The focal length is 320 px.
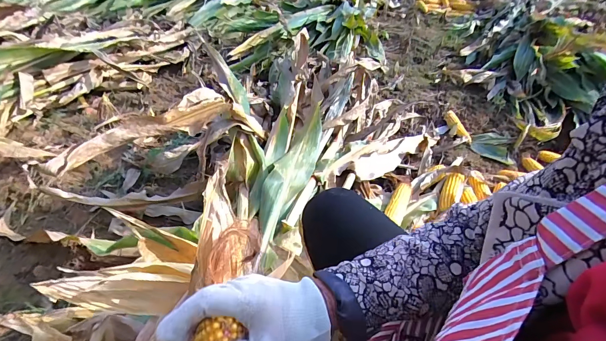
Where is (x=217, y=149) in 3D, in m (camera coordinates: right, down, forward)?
(-0.306, -0.073, 1.130)

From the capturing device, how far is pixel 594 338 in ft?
0.485

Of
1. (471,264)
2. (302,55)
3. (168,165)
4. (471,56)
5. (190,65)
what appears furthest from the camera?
(471,56)

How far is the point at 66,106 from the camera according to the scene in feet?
4.539

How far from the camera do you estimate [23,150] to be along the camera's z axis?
1010mm

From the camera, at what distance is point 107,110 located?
1.301m

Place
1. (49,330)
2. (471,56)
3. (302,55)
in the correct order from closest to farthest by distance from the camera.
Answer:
(49,330) < (302,55) < (471,56)

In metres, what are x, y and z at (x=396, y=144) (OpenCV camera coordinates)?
(0.339, -0.095, 1.154)

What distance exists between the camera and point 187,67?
1.755 m

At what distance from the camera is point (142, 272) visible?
0.376m

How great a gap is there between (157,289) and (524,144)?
1499mm

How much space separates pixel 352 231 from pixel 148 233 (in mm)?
303

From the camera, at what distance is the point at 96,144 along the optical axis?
0.566 metres

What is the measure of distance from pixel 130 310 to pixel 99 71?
1.404 m

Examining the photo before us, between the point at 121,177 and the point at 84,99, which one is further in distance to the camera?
the point at 84,99

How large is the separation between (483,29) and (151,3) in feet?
7.876

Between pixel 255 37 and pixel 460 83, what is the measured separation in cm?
122.4

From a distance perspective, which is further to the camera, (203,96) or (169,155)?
(169,155)

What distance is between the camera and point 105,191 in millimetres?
964

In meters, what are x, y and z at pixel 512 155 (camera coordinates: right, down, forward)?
(0.890, -0.065, 1.345)

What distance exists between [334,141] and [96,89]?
1.146 metres

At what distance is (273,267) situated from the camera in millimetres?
667

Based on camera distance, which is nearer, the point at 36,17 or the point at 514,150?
the point at 514,150
